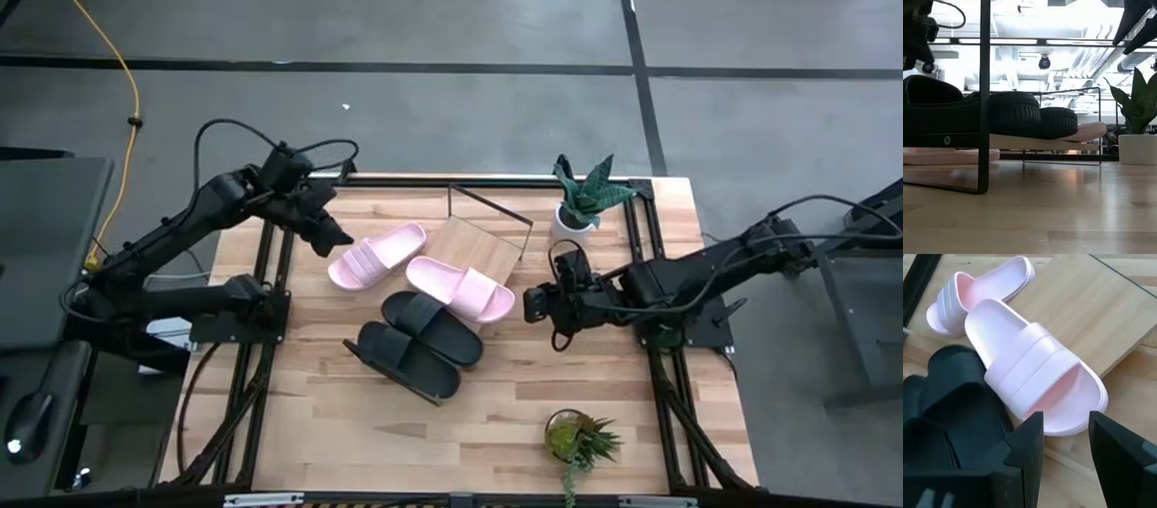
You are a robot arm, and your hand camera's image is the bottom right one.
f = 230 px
sideways alignment to the black slides at (951, 409) (millimeters; count right as positive):
-141
end effector to the black slides at (951, 409) axial (millimeters):
180
